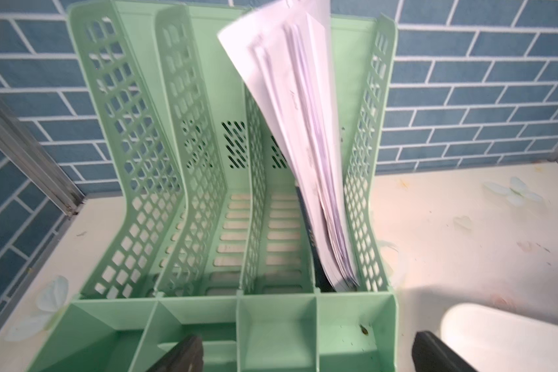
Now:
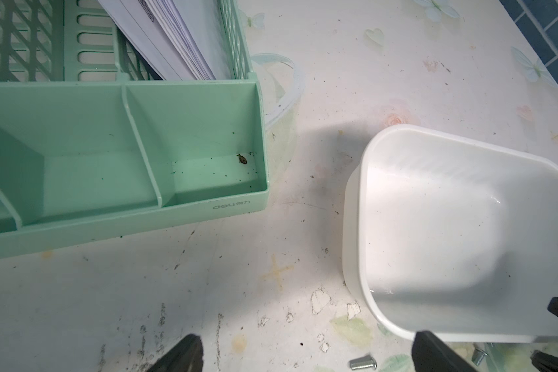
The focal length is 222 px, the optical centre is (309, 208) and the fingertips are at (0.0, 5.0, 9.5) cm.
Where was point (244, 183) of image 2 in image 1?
[365, 353]
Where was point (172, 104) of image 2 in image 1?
[336, 303]
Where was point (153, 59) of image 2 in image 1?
[327, 271]
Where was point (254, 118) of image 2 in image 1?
[384, 311]
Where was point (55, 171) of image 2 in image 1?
[255, 334]
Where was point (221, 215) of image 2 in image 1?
out of view
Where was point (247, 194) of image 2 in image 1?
out of view
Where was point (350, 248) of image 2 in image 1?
out of view
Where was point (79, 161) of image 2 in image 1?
[267, 327]
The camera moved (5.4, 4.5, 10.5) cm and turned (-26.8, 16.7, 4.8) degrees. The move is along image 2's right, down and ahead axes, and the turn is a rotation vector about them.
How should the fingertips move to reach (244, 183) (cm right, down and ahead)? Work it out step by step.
Match in image 1: (365, 353)
Lens distortion: small
Without the rotation = (365, 353) rotated by (26.8, -16.7, -4.8) degrees = (301, 229)
Shift in x = 301 - 244 = 57 px
Pixels from centre = 301 - 309 = -8 px
Depth = (focal length × move right - pixels from centre × move ahead) / shift = (222 × 5.4 - (-8) × 10.5) / 57 = (1198.8 - (-84)) / 57 = 1282.8 / 57 = 22.5 cm
Right of the camera = (x - centre x) × depth / focal length = (244 - 309) × 22.5 / 222 = -6.6 cm
Down from the camera = (y - centre y) × depth / focal length = (183 - 208) × 22.5 / 222 = -2.5 cm
Offset = (right, down, depth) - fingertips = (-6.6, -2.5, 22.5) - (0.0, 5.0, 9.5) = (-6.6, -7.5, 13.0) cm
Between the fingers? no
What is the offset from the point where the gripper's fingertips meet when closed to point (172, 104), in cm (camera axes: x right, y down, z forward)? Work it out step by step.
Match in image 1: (336, 303)
Lens distortion: small
Without the rotation = (336, 303) rotated by (26.8, -16.7, -4.8) degrees = (273, 194)
Shift in x = 273 - 172 = 101 px
Pixels from centre = 273 - 309 = -36 px
Depth = (focal length × move right - pixels from centre × move ahead) / shift = (222 × 5.4 - (-36) × 10.5) / 101 = (1198.8 - (-378)) / 101 = 1576.8 / 101 = 15.6 cm
Right of the camera ≈ -9.6 cm
Down from the camera ≈ -6.8 cm
Offset = (right, down, depth) - fingertips = (-9.6, -6.8, 15.6) - (0.0, 5.0, 9.5) = (-9.6, -11.8, 6.1) cm
Between the fingers? no
